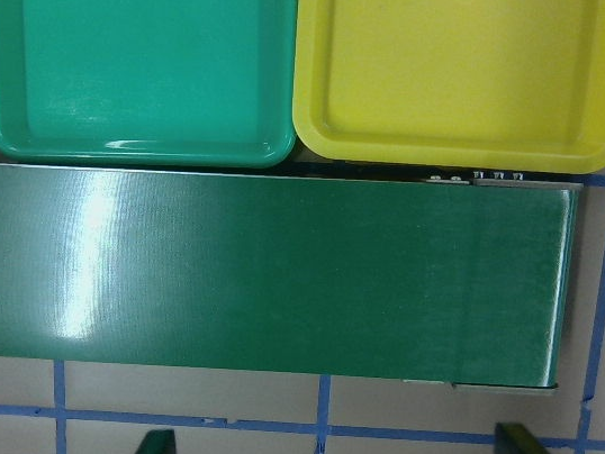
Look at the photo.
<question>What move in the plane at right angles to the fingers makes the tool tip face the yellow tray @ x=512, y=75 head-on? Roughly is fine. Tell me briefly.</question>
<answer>Roughly 17 centimeters right and 17 centimeters up.</answer>
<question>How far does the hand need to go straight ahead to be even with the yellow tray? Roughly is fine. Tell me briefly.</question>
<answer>Still 29 centimeters.</answer>
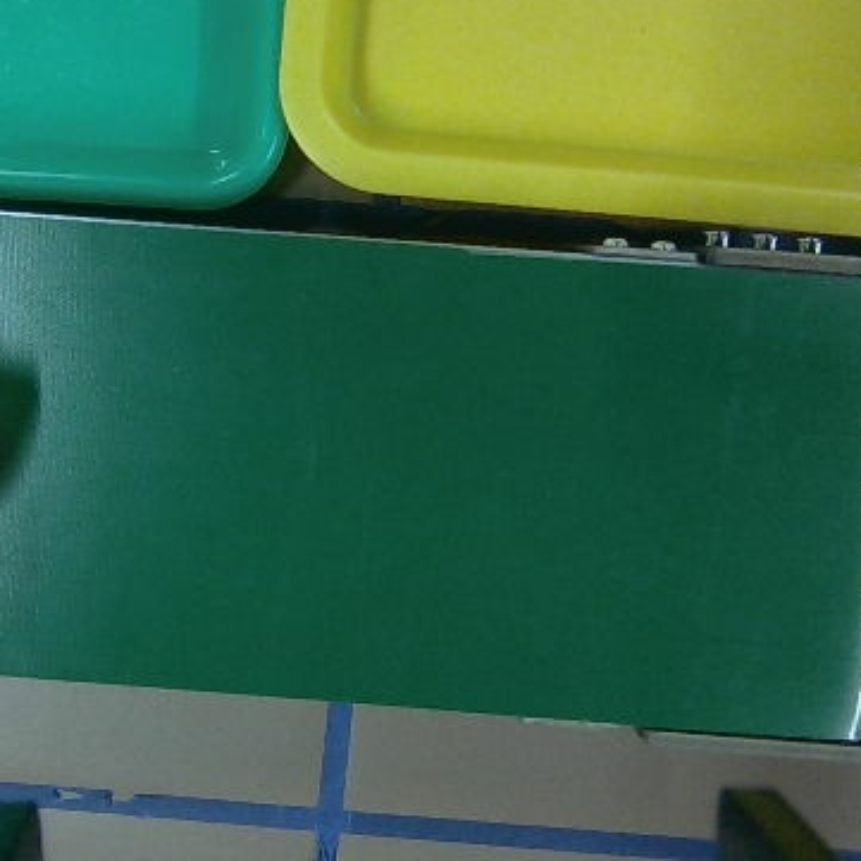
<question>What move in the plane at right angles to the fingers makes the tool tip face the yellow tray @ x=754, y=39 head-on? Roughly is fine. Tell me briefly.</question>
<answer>Roughly 15 centimeters right and 17 centimeters up.</answer>
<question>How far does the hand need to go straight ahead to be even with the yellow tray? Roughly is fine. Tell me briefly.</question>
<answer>Still 25 centimeters.</answer>
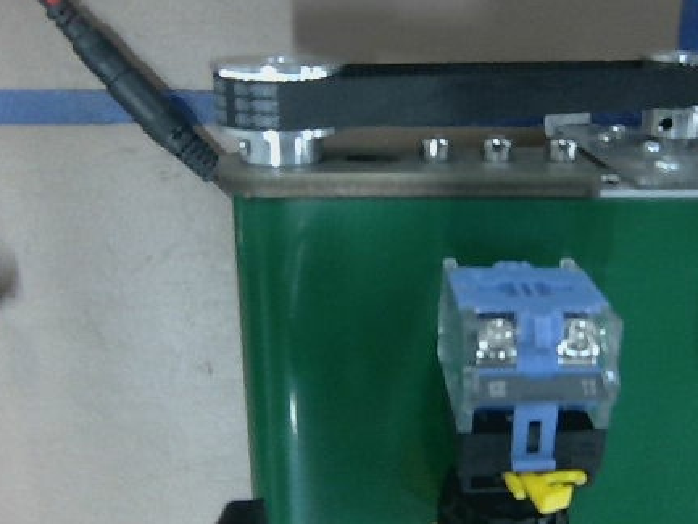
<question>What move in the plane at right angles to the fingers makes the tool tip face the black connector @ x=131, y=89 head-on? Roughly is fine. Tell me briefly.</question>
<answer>Roughly 10 centimeters left and 9 centimeters up.</answer>
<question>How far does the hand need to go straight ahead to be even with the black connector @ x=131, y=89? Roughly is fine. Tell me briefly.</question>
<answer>Still 6 centimeters.</answer>
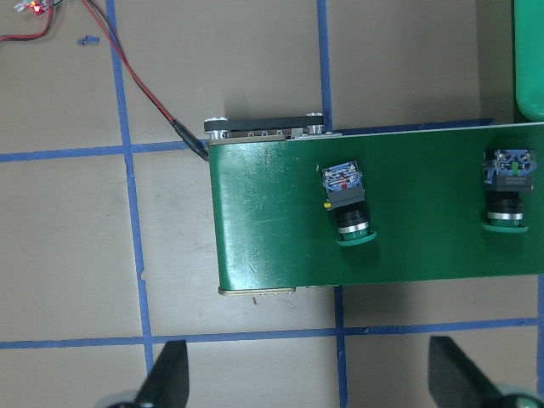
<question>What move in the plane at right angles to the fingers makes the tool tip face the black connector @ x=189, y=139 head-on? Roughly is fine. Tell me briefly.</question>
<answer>Roughly 11 centimeters left and 10 centimeters up.</answer>
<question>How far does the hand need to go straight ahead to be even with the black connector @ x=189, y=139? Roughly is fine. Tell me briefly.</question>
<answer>Still 31 centimeters.</answer>
